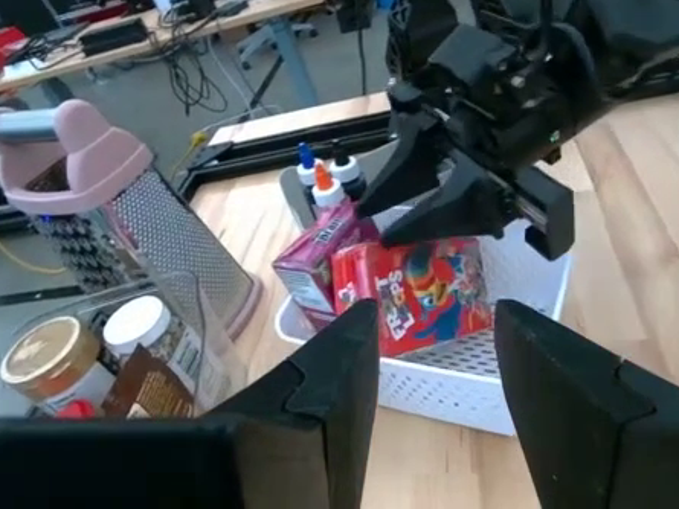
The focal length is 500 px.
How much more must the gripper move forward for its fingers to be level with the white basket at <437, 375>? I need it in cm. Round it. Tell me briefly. Around 16 centimeters forward.
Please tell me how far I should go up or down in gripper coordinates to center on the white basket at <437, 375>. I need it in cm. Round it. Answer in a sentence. Move 13 centimeters down.
